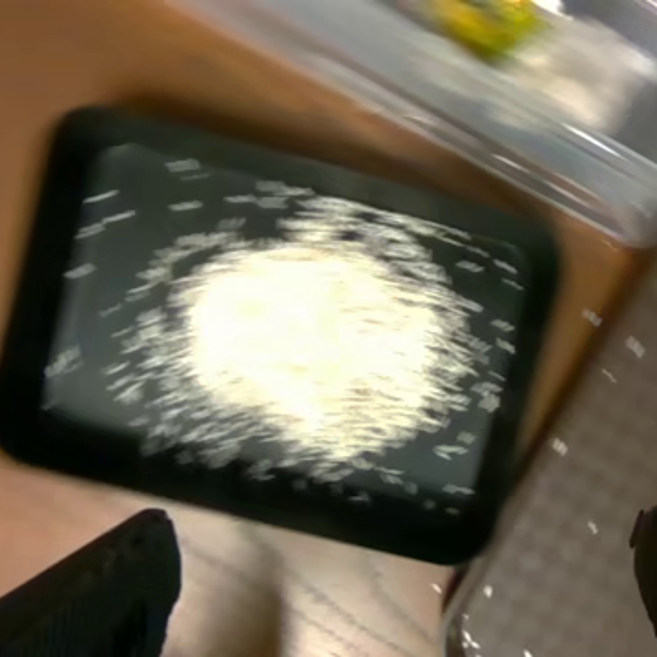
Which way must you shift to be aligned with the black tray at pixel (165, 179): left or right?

left

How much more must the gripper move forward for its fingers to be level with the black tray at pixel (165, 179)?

approx. 0.264 metres

